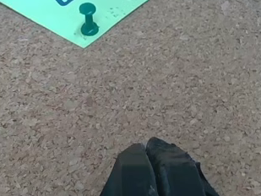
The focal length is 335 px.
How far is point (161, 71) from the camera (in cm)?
13.2
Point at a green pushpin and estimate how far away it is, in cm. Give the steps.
Pixel: (89, 17)
Endpoints: (87, 2), (90, 35)
Apparent size = √((90 − 87)² + (35 − 2)²) = 33 px
Physical size ≈ 1.4 cm
Distance from the camera = focal length × physical size ÷ apparent size = 335 × 1.4 ÷ 33 = 14.2 cm
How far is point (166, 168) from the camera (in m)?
0.082
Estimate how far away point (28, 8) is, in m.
0.156
